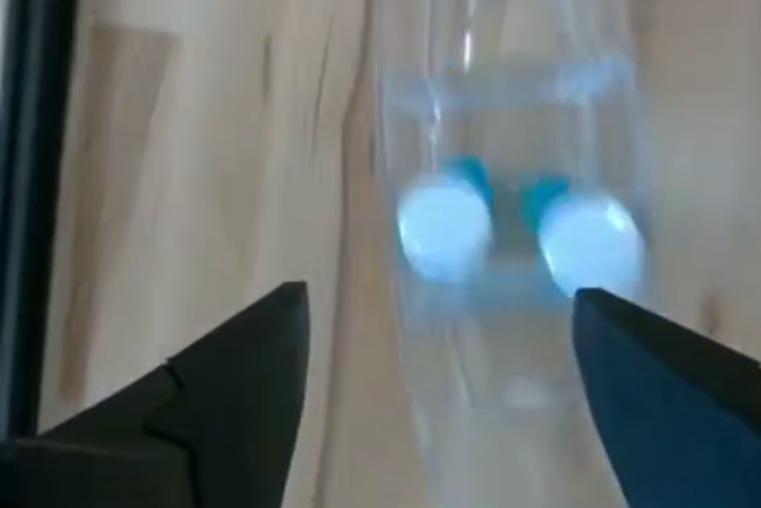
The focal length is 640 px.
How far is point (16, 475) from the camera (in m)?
0.04
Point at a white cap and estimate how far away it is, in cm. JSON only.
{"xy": [443, 207], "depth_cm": 19.0}
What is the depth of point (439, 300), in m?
0.29
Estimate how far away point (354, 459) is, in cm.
29.8
